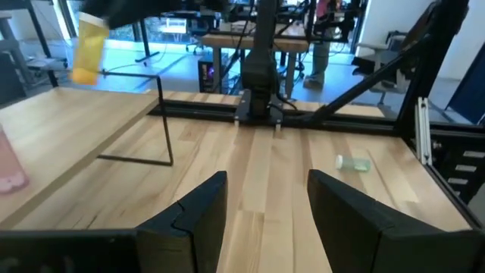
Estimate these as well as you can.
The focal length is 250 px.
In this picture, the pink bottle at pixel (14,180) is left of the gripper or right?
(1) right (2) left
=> (2) left
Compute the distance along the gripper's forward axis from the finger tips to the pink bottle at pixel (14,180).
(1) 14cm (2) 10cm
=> (2) 10cm
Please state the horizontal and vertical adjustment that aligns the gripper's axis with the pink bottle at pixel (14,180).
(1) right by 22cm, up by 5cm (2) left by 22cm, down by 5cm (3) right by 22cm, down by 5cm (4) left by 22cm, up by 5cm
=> (2) left by 22cm, down by 5cm
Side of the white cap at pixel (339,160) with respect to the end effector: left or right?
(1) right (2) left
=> (1) right
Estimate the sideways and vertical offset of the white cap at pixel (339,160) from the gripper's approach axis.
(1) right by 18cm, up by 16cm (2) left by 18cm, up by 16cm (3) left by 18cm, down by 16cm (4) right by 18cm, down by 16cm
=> (4) right by 18cm, down by 16cm
